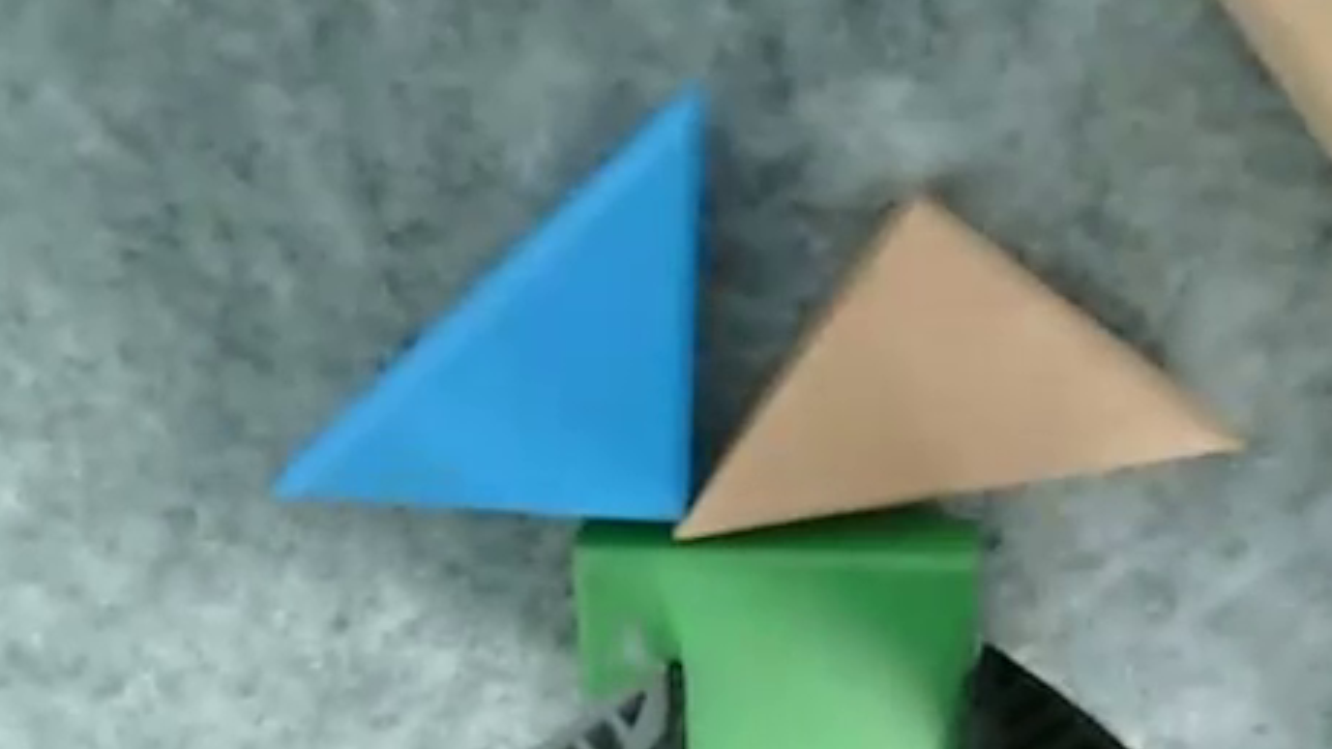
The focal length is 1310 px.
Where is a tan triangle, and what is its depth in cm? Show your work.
Position in the image: (930, 378)
Edge pixels: (914, 202), (960, 494)
Size in the image = sqrt((960 - 914)**2 + (494 - 202)**2) = 296 px
Physical size ~ 2.2 cm
Distance = focal length * physical size / size in the image = 1310 * 2.2 / 296 = 9.7 cm
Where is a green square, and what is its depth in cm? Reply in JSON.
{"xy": [802, 660], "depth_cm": 11.0}
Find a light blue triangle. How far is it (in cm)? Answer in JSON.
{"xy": [558, 355], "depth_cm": 9.4}
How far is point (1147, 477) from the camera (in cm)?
11.2
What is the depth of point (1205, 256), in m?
0.104
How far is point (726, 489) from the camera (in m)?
0.100
